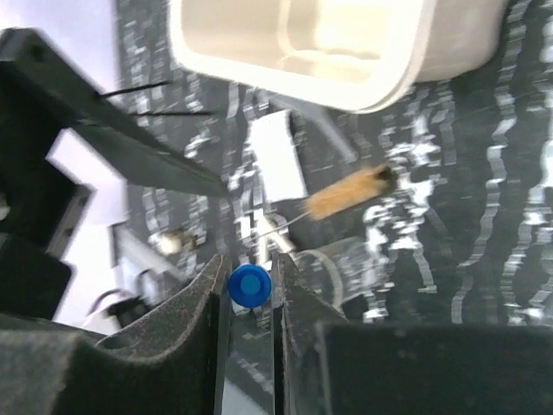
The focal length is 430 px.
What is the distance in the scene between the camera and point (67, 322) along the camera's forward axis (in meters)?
0.883

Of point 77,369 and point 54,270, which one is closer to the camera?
point 77,369

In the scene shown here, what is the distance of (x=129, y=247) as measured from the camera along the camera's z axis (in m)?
0.871

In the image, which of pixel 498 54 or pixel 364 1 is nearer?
pixel 498 54

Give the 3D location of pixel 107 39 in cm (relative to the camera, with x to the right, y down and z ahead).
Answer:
(-30.0, -29.7, 76.1)

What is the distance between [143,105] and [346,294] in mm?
493

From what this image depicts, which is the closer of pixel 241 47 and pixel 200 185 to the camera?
pixel 200 185

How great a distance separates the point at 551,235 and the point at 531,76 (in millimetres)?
108

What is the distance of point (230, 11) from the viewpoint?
1.152 feet

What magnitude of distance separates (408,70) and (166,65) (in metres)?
0.508

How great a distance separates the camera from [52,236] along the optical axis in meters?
0.231

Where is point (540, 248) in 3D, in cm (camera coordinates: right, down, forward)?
(18.3, 2.9, 29.9)

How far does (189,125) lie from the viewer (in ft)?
2.004

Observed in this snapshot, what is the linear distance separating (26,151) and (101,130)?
3.6cm

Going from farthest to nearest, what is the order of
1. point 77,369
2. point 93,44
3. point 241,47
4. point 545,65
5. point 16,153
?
point 93,44, point 241,47, point 545,65, point 16,153, point 77,369

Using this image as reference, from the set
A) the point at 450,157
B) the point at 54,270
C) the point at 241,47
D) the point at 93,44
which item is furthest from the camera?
the point at 93,44

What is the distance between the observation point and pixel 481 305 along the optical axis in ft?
1.107

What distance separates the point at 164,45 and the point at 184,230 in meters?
0.277

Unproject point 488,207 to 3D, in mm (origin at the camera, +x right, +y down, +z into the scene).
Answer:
(158, 0, 321)

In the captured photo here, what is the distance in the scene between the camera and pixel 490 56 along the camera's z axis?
300 mm

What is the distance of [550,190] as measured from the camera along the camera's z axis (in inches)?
11.35

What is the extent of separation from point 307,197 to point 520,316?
0.744 feet

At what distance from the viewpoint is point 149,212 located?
2.522 feet
